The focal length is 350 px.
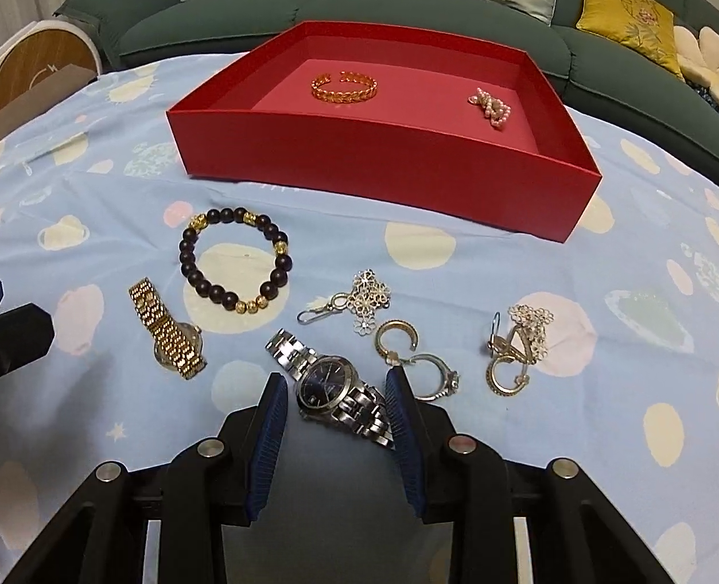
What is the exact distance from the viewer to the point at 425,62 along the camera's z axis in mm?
309

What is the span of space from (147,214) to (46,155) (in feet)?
0.731

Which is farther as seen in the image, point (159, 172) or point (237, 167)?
point (159, 172)

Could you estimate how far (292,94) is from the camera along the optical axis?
10.68 inches

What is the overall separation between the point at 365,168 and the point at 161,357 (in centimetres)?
13.2

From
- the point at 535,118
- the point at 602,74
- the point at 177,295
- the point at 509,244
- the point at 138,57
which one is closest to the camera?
the point at 177,295

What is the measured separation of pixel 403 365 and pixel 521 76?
0.321 meters

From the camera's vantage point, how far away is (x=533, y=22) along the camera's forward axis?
665 millimetres

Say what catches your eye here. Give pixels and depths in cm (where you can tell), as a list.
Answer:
- red box (380, 169): 17.1 cm
- gold bangle (344, 85)
- dark bead bracelet (234, 266)
- silver watch (334, 388): 11.9 cm
- flower chain (363, 298)
- gold watch (168, 330): 13.7 cm

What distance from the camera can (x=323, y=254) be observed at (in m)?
0.166

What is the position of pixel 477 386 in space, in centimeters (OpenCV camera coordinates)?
(4.7, 3.7, 13.1)

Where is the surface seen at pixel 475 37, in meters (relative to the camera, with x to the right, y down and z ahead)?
(0.283, -0.591, 0.635)

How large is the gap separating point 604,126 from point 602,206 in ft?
0.567

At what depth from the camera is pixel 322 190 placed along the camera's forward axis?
19.1cm

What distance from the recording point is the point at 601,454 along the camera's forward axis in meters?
0.111

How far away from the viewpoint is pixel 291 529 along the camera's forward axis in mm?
99

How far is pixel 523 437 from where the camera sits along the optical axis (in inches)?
4.66

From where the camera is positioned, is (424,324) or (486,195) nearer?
(424,324)
